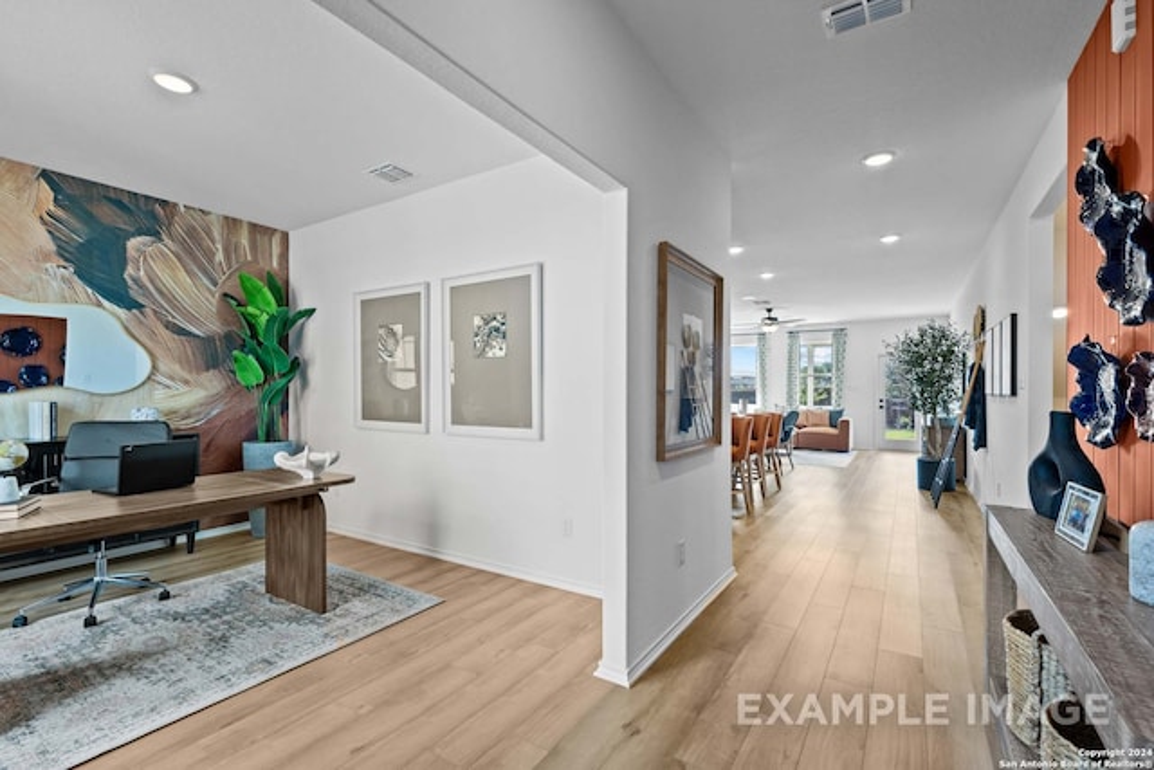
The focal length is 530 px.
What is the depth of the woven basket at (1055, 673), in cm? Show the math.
Edge pixels: (1043, 641), (1062, 698)
True span ≈ 17.7 cm
Span in pixels = √((1062 - 1043)² + (698 - 641)²) = 60 px
Distance from the camera = focal length × true span / span in pixels = 530 × 17.7 / 60 = 156.3 cm
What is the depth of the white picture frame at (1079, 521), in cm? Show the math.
Edge pixels: (1088, 487), (1071, 545)
True span ≈ 17.4 cm
Span in pixels = √((1088 - 1071)² + (545 - 487)²) = 60 px
Distance from the camera = focal length × true span / span in pixels = 530 × 17.4 / 60 = 153.7 cm
